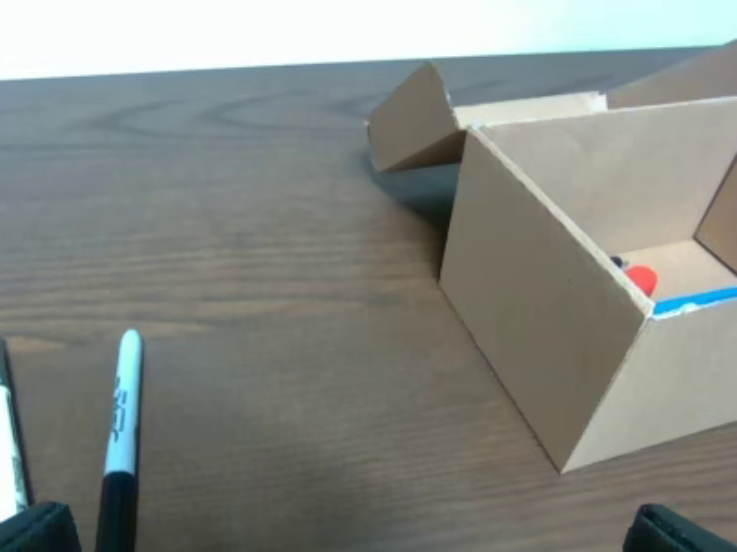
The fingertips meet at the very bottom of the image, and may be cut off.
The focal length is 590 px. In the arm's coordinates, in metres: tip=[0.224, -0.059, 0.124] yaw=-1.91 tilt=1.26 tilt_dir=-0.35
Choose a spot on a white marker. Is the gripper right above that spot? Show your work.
White marker: at (0, 460)
Going straight down, the gripper lands: below the image
Error right in the image: about -0.134 m
Error up in the image: about 0.089 m
Image right, in the arm's axes = (cos(yaw), sin(yaw)) = (cos(-1.91), sin(-1.91)) = (-0.333, -0.943)
Image up, in the arm's axes = (-sin(yaw), cos(yaw)) = (0.943, -0.333)
Move = error right * image right + error up * image up = -0.134 * (-0.333, -0.943) + 0.089 * (0.943, -0.333) = (0.129, 0.097) m
Goal = tip + move = (0.224, -0.059) + (0.129, 0.097) = (0.353, 0.038) m
Length of the move = sqrt(0.129^2 + 0.097^2) = 0.161 m
Lined up (within 0.02 m)? 0.161 >= 0.02, so no
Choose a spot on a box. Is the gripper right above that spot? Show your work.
Box: at (716, 188)
Going straight down, the gripper lands: below the image
Error right in the image: about 0.233 m
Error up in the image: about 0.277 m
Image right, in the arm's axes = (cos(yaw), sin(yaw)) = (cos(-1.91), sin(-1.91)) = (-0.333, -0.943)
Image up, in the arm's axes = (-sin(yaw), cos(yaw)) = (0.943, -0.333)
Move = error right * image right + error up * image up = 0.233 * (-0.333, -0.943) + 0.277 * (0.943, -0.333) = (0.184, -0.312) m
Goal = tip + move = (0.224, -0.059) + (0.184, -0.312) = (0.408, -0.371) m
Length of the move = sqrt(0.184^2 + (-0.312)^2) = 0.362 m
Lined up (within 0.02 m)? 0.362 >= 0.02, so no
